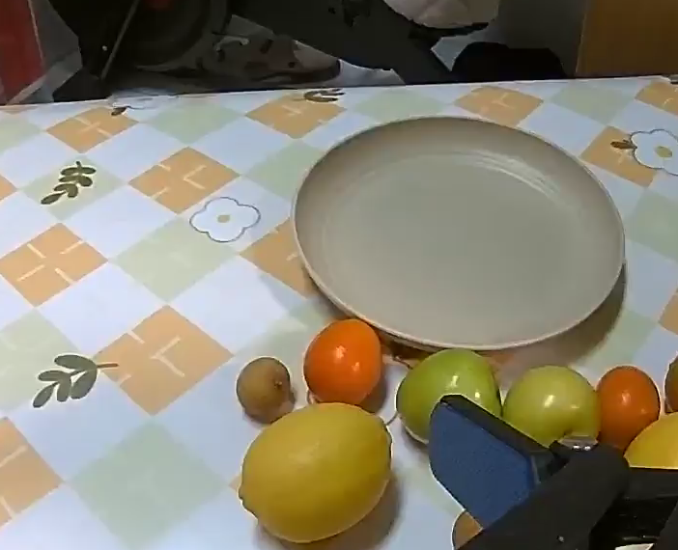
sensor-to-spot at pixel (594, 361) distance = 37.3 cm
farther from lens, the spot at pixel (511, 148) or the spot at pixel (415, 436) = the spot at pixel (511, 148)
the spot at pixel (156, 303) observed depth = 40.2 cm
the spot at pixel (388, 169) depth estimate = 46.9 cm
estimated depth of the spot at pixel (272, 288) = 41.1 cm
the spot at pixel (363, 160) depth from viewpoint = 46.5 cm
